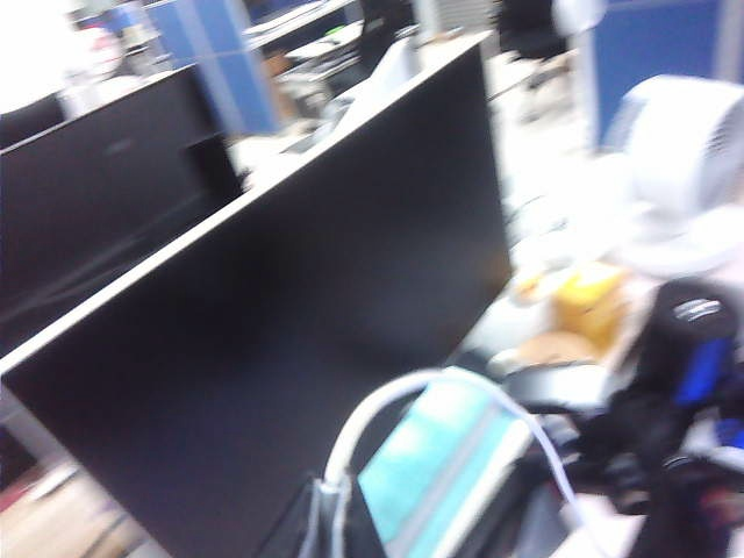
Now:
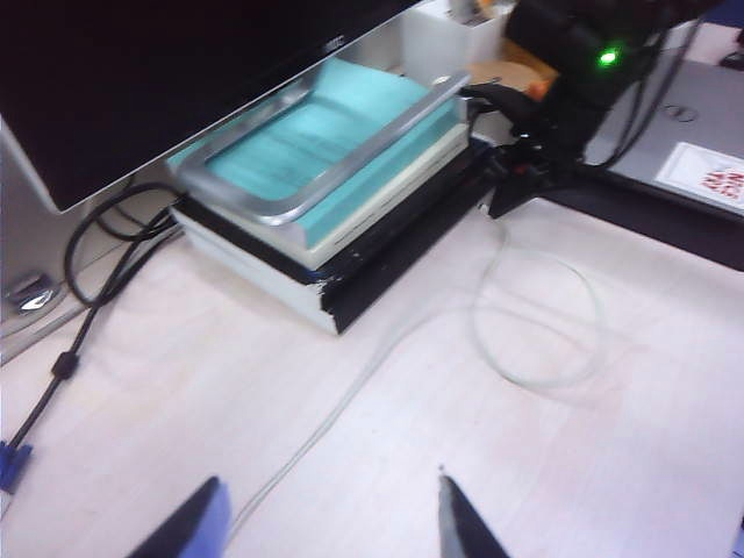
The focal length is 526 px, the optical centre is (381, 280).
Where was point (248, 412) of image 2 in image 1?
out of view
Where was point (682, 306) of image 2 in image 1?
out of view
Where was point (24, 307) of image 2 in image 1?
out of view
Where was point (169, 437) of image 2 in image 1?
out of view
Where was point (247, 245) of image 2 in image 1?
out of view
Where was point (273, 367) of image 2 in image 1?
out of view
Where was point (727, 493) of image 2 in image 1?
out of view
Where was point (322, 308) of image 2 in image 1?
out of view
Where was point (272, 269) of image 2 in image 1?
out of view
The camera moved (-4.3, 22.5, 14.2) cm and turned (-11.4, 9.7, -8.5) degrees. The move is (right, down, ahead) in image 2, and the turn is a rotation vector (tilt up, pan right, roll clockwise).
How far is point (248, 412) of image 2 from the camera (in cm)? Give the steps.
In image 1: out of view, so can't triangulate
Estimated depth ~ 42.6 cm
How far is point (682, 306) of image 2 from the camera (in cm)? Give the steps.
In image 1: out of view, so can't triangulate
Estimated depth ~ 48.0 cm
